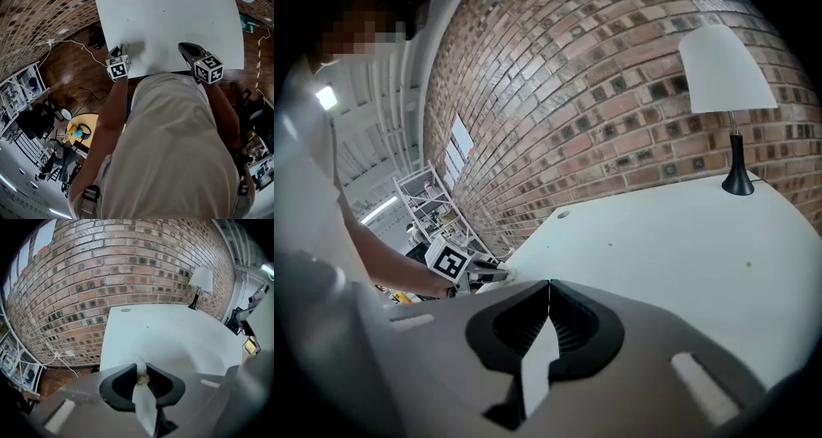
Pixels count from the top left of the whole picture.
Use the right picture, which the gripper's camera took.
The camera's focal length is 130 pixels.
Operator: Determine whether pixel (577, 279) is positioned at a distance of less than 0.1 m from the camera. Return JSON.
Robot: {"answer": false}
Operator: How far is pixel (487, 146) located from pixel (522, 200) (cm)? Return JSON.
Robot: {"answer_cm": 41.5}
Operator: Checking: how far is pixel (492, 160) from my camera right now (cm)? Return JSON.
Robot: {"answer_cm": 74.2}
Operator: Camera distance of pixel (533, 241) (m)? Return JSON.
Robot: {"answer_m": 0.474}
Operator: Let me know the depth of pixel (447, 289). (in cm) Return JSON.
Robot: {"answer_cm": 22.2}
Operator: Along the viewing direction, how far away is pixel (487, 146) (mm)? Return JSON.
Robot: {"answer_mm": 695}
